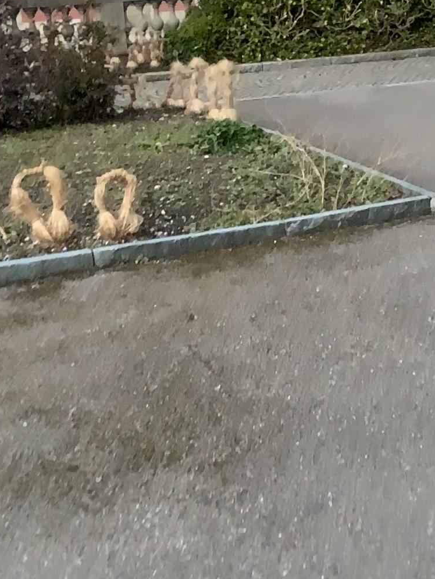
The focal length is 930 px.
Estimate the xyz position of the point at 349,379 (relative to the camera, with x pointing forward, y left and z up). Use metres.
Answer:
(3.11, -0.44, -0.30)

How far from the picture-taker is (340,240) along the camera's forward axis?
4391 millimetres

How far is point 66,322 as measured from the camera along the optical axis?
12.3ft

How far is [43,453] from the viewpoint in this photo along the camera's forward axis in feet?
9.25

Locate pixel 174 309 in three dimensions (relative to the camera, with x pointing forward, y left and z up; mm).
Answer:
(3783, 173, -81)

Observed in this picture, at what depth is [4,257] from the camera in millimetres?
4351

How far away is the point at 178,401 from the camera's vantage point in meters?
3.07

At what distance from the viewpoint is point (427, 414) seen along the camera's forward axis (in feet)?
9.36

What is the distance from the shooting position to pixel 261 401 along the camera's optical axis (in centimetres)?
303

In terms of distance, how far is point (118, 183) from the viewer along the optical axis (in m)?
4.56

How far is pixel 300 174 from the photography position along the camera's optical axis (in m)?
4.68
